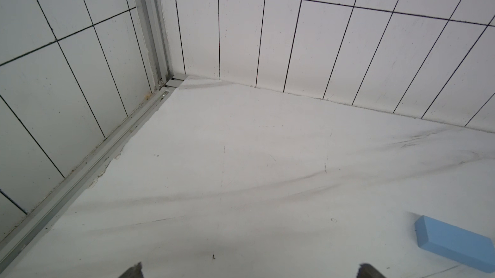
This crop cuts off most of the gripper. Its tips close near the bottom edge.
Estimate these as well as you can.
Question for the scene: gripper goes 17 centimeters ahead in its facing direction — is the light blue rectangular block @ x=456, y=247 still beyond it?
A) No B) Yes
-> A)
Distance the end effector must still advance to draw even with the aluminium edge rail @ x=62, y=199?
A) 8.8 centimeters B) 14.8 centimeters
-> B)
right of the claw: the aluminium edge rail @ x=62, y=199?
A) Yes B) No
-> B)
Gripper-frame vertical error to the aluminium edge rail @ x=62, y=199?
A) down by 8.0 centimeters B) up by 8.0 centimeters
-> A)
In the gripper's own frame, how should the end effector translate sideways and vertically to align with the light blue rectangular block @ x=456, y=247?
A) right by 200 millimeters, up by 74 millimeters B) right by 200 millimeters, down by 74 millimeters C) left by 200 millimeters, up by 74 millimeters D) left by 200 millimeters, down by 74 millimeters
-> B)
